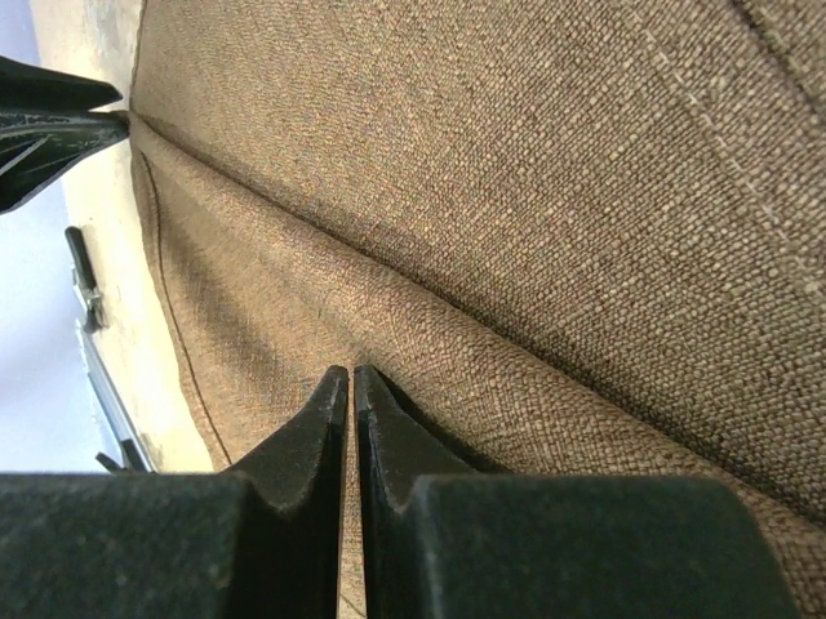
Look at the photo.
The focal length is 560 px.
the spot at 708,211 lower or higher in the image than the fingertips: higher
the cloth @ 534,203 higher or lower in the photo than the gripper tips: higher
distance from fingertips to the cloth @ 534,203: 74 millimetres
